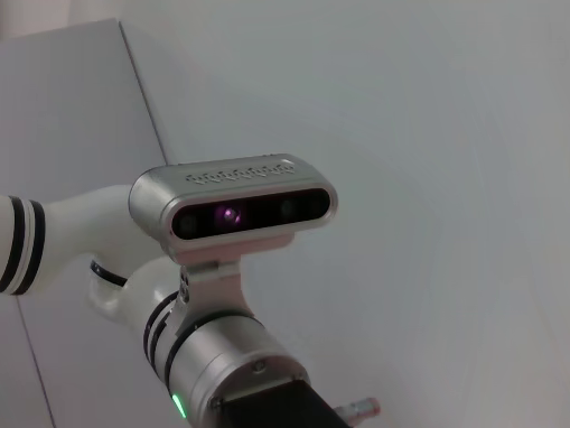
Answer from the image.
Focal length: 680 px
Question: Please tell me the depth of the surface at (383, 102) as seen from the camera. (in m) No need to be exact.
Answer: It's 0.74 m away.

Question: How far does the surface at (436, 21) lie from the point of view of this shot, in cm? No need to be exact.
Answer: Roughly 64 cm from the viewpoint.

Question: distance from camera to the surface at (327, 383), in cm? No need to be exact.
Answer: About 101 cm.

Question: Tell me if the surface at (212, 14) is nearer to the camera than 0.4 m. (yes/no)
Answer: no

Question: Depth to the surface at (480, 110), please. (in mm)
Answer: Around 621 mm.

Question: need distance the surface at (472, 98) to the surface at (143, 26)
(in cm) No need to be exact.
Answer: Best guess: 87 cm.

